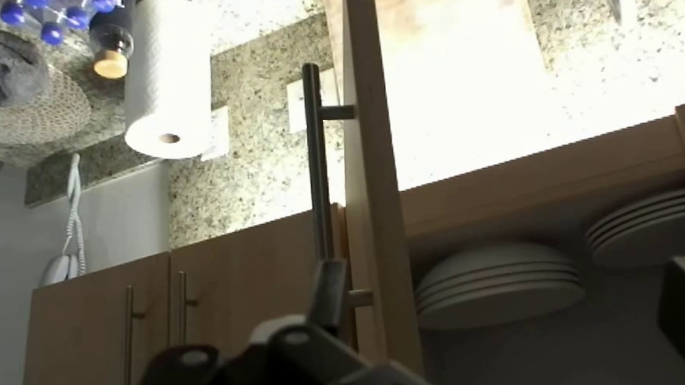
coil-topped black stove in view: No
estimated depth of the cabinet at [536, 171]: 64.4 cm
range to pixel [582, 295]: 62.4 cm
